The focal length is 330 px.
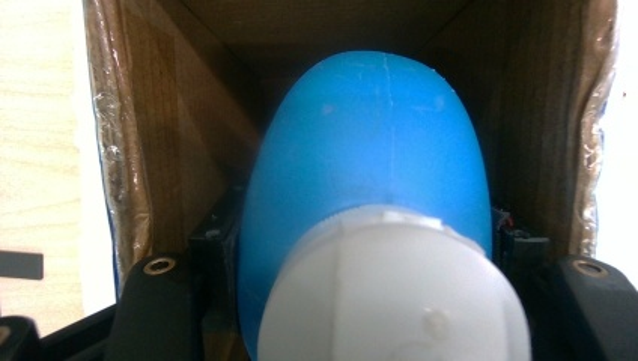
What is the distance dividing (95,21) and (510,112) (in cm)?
9.1

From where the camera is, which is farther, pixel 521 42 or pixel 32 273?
pixel 32 273

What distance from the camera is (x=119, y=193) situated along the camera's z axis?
61 mm

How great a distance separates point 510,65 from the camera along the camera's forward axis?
75 mm

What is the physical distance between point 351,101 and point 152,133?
4.3 cm

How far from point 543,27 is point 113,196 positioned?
3.52 inches

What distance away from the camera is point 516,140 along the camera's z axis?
7.6 cm

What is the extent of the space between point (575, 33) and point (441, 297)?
6.0 cm

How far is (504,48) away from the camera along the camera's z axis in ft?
0.253

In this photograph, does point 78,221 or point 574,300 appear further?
point 78,221

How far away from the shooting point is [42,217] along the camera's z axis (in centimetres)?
25.3

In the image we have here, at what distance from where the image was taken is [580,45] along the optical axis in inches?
2.48

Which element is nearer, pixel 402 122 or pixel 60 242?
pixel 402 122

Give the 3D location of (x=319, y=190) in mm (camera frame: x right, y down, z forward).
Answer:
(0, 2, 69)

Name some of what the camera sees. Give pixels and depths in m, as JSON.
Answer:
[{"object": "white cap", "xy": [391, 294], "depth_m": 0.052}, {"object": "blue bottle", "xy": [369, 151], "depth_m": 0.070}]

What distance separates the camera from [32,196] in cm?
25.2

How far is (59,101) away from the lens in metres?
0.242

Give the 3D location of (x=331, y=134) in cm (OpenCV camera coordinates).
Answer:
(0.3, -1.0, 7.2)
